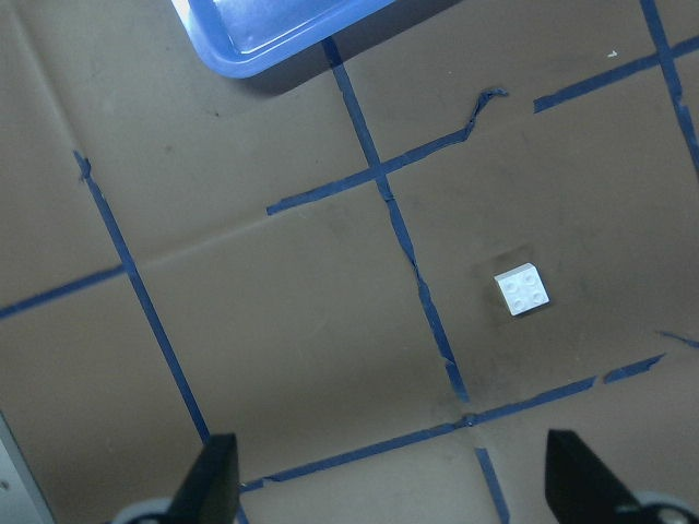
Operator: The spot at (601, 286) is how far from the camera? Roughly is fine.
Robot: 42 centimetres
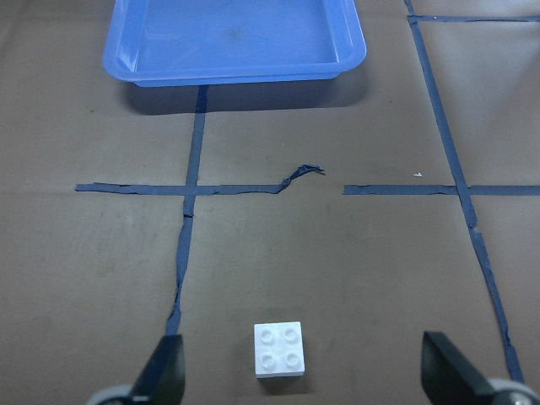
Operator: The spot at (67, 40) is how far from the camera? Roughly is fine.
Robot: 45 centimetres
